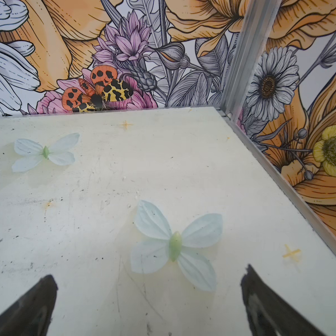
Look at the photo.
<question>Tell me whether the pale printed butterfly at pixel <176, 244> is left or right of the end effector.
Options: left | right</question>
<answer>right</answer>
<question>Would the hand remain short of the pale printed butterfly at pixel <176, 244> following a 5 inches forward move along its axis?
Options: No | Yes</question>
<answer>No</answer>
